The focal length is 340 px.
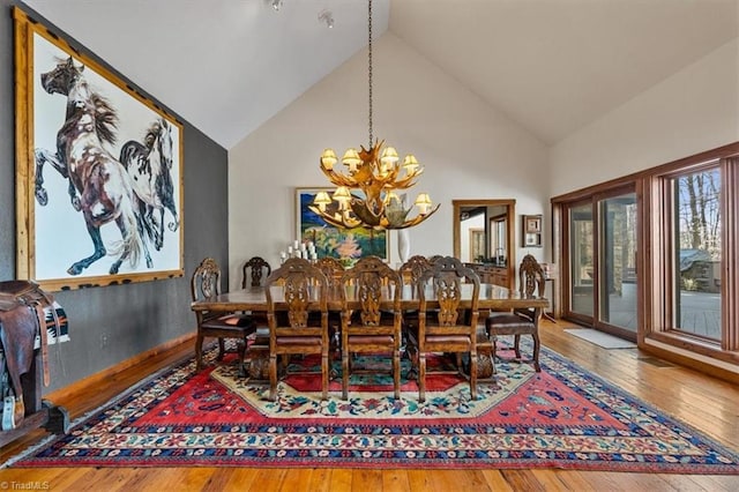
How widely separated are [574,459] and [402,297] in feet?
5.00

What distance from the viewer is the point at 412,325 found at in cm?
296

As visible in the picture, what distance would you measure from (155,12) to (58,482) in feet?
11.7

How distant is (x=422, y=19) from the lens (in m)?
4.94

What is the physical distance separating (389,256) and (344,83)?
3.15 m

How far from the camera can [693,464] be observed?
180 centimetres

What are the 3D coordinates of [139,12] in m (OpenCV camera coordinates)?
(-2.01, -2.04, 2.97)

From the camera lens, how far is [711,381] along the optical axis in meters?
2.96

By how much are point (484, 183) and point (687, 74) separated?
9.59ft

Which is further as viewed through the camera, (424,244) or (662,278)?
(424,244)

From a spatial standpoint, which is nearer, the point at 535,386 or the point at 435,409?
the point at 435,409

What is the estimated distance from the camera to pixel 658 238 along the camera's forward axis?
12.7 feet

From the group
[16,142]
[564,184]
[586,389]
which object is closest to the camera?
[16,142]

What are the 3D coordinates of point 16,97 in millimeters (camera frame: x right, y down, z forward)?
(-2389, -1005, 2305)

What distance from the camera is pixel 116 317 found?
3.25 meters

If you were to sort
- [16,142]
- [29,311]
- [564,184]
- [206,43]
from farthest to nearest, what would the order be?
[564,184] → [206,43] → [16,142] → [29,311]

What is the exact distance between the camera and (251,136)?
6020mm

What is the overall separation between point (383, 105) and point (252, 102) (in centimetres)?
221

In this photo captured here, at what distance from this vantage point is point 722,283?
313cm

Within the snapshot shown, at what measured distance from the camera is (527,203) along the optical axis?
19.7ft

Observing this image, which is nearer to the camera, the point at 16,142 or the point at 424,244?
the point at 16,142

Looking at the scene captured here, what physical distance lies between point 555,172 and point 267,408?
225 inches

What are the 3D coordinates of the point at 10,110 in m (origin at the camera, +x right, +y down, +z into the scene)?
(-2.42, -0.91, 2.29)
